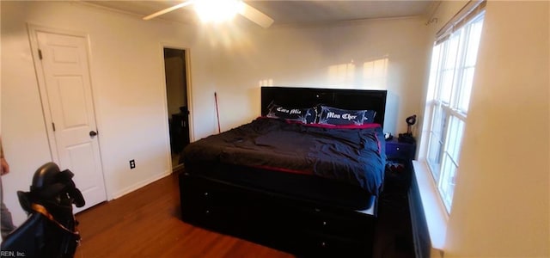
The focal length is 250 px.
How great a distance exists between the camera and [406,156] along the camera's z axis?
3.06 m

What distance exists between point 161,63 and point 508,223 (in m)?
3.66

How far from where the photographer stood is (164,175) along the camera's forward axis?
12.3 ft

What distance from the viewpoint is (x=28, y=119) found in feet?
7.41

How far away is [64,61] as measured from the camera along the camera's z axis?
97.4 inches

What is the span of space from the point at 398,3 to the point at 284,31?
171 centimetres

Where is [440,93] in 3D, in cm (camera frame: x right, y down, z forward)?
(154, -33, 235)

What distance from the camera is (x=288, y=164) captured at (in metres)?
2.06

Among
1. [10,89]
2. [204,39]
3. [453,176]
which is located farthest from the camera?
[204,39]

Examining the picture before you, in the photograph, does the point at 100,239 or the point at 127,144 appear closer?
the point at 100,239

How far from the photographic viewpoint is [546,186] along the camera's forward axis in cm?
56

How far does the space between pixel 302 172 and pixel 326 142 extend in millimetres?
655

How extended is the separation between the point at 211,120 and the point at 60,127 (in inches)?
87.2

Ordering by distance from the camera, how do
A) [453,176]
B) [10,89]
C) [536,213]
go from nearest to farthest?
[536,213], [453,176], [10,89]

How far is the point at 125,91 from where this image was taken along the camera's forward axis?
10.1 feet

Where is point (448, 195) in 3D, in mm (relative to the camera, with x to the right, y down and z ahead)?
(1187, 456, 1729)

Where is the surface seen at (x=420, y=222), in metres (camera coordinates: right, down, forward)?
(1.17, 0.75, 2.03)

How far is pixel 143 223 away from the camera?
260 cm

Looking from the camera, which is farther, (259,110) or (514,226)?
(259,110)

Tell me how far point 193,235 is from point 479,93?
2421 millimetres

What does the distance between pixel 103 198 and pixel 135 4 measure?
2.22 meters

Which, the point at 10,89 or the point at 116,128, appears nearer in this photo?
the point at 10,89

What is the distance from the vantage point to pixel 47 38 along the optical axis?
2.34 m
